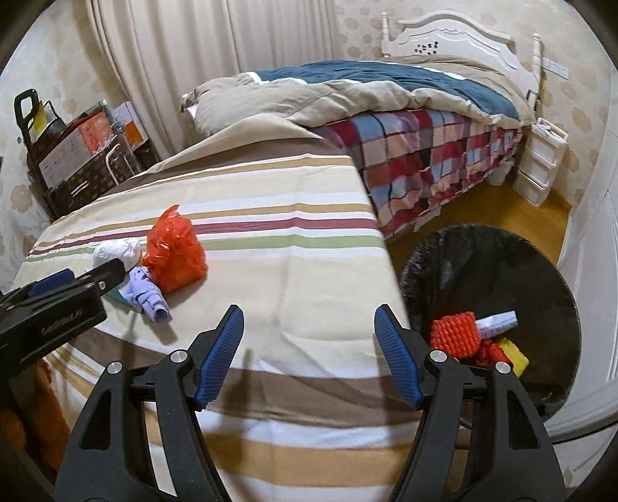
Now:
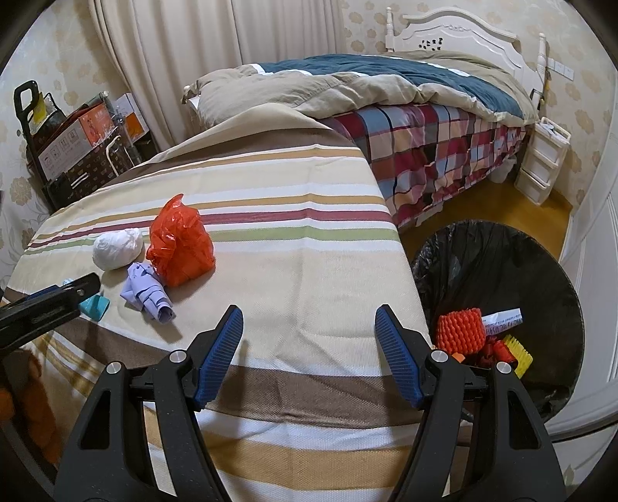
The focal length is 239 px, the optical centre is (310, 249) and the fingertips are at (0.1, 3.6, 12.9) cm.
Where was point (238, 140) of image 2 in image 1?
[231, 150]
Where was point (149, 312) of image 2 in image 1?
[147, 314]
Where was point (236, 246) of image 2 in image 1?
[227, 255]
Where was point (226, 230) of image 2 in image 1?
[218, 239]
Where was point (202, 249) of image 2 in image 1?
[194, 257]
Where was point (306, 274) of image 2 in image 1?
[292, 280]
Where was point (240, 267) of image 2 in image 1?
[231, 273]
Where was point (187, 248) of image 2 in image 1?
[180, 256]
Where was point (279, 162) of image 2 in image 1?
[269, 172]
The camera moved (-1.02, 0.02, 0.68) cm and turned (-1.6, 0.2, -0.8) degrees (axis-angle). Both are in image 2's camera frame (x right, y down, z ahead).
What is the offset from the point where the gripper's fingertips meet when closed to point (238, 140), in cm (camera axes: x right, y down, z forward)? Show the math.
Match in image 1: (231, 150)
Lens distortion: too large to triangulate
Depth: about 29.0 cm
Right of the camera: about -9.8 cm
Down from the camera: about -14.8 cm
From the fingertips = (right, down, depth) - fingertips = (-9.8, -14.8, 29.0) - (0.1, 3.6, 12.9) = (-9.9, -18.4, 16.1) cm
Would closing now pinch that exact spot? no
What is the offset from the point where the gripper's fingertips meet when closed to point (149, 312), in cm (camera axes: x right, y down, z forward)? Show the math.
Match in image 1: (147, 314)
Lens distortion: too large to triangulate
Depth: about 11.9 cm
Right of the camera: about -9.9 cm
Down from the camera: about 3.9 cm
From the fingertips = (right, down, depth) - fingertips = (-9.9, 3.9, 11.9) - (0.1, 3.6, 12.9) = (-10.0, 0.3, -1.0) cm
Would closing now pinch that exact spot? no
